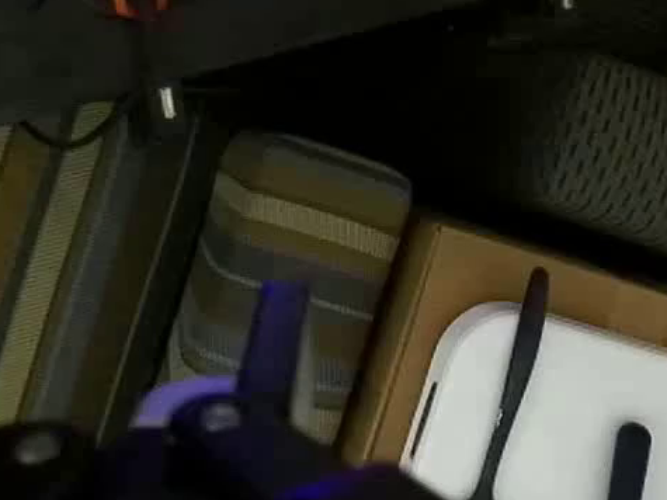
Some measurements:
Input: closer to camera: point x=149, y=440 or point x=480, y=396? Reply in plain English.
Output: It's point x=149, y=440.
Input: How far is point x=629, y=419 located from point x=480, y=396? Reply in plain English.
Output: Just about 0.110 meters.
Input: Point x=295, y=14 or point x=313, y=264, farther from camera? Reply in plain English.
Output: I think point x=313, y=264.
Input: Do you think point x=45, y=326 or point x=629, y=419 is closer to the camera? Reply in plain English.
Output: I'd say point x=629, y=419.
